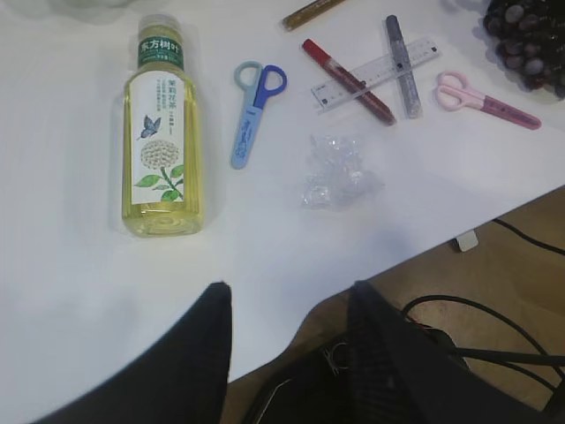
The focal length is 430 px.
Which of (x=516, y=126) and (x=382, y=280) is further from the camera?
(x=382, y=280)

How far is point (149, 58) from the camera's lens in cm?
38.4

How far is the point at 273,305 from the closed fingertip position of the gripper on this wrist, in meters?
0.261

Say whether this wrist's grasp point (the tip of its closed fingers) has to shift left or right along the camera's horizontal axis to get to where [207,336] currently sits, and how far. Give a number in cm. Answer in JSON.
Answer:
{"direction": "left", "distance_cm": 1.8}

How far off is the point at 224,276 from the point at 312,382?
2.149 feet

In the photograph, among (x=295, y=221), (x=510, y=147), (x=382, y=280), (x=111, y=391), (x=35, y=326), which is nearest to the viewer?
(x=111, y=391)

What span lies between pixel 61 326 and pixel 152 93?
19.8 cm

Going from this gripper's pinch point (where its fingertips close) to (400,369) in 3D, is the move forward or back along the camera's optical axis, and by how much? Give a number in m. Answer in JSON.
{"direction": "back", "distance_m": 0.044}

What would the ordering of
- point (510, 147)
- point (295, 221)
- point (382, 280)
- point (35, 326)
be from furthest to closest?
point (382, 280), point (510, 147), point (295, 221), point (35, 326)

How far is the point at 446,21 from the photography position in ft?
1.720

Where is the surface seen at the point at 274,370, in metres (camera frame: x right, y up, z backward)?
(-0.019, -0.407, -1.030)

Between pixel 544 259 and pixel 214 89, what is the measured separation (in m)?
1.223

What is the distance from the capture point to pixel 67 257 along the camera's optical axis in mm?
362

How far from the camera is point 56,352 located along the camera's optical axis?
337 millimetres

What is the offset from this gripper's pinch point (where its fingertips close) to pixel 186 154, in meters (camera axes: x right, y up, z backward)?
(-0.079, 0.067, -0.226)

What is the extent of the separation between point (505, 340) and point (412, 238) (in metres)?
0.971

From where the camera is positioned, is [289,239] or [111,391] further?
[289,239]

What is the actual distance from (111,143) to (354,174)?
0.232m

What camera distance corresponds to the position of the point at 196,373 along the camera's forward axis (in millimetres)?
80

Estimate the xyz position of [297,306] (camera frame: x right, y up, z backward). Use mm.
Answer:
(12, -94, -377)

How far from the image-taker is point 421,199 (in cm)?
43.3

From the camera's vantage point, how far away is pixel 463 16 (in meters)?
0.532

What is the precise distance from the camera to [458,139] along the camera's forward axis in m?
0.465

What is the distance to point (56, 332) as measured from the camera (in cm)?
34.1

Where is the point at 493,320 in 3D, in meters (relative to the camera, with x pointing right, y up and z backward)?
(0.575, -0.335, -1.201)

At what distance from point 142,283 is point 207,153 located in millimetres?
132

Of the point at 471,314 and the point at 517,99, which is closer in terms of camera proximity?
the point at 517,99
